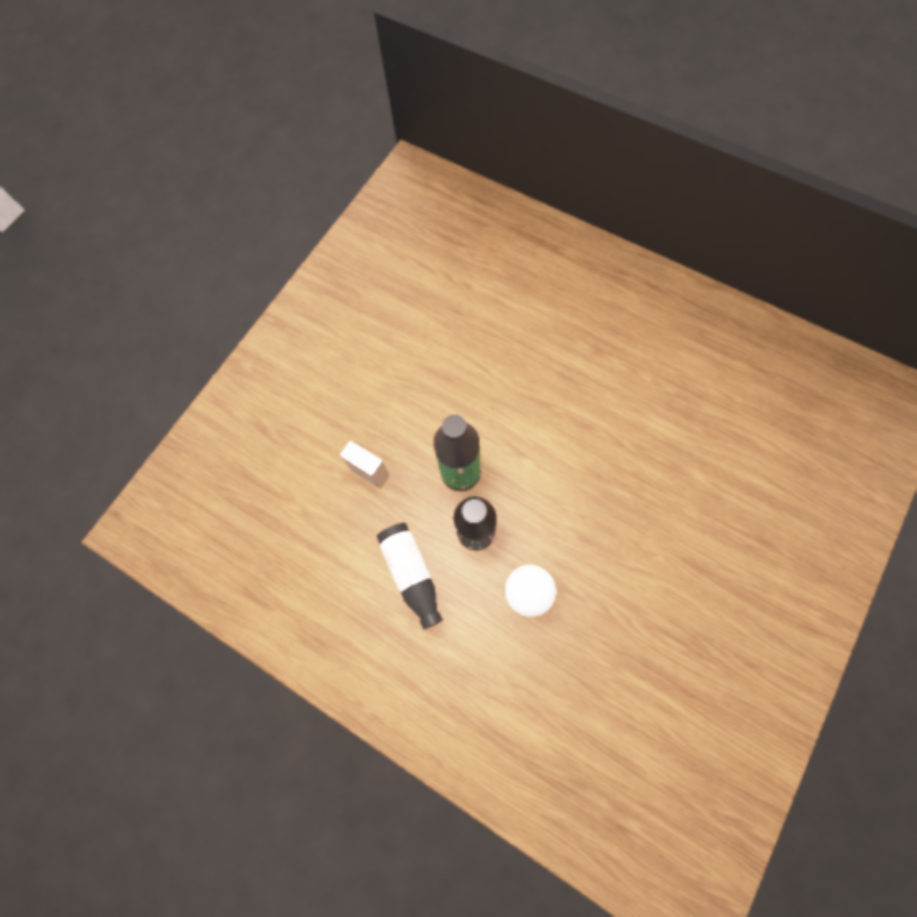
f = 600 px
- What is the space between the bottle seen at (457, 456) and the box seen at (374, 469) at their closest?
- Roughly 7.6 cm.
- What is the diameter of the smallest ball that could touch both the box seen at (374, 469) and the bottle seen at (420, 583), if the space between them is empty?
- Roughly 7.0 cm.
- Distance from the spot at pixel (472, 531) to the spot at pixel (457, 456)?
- Roughly 10.0 cm.
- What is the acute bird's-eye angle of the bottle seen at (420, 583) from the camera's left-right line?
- Roughly 65°.
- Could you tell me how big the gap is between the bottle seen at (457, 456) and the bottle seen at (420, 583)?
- Roughly 8.2 cm.
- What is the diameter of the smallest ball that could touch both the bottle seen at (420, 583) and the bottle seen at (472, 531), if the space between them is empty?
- Roughly 5.7 cm.
